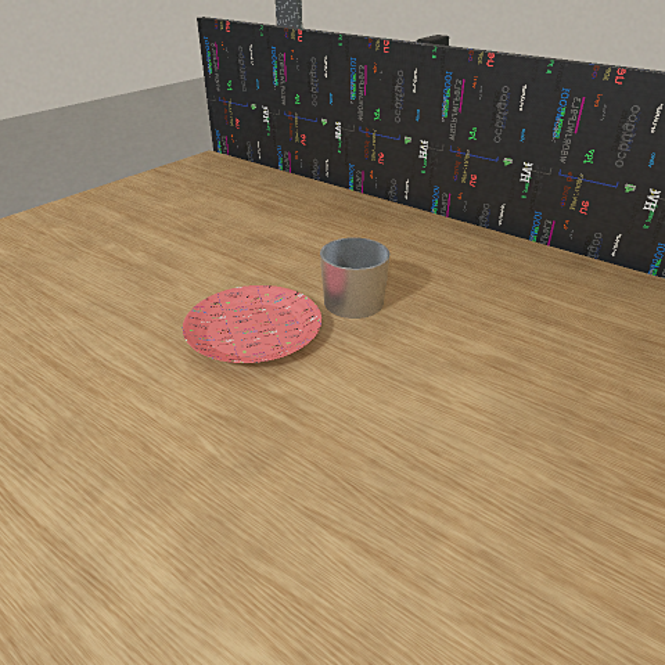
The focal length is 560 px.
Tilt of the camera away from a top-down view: 55°
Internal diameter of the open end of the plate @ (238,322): 18 centimeters
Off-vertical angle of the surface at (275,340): 90°
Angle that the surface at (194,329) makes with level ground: 26°
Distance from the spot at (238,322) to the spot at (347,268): 16 centimeters
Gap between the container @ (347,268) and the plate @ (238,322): 2 centimeters
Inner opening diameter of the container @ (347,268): 9 centimeters
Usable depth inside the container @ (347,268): 8 centimeters
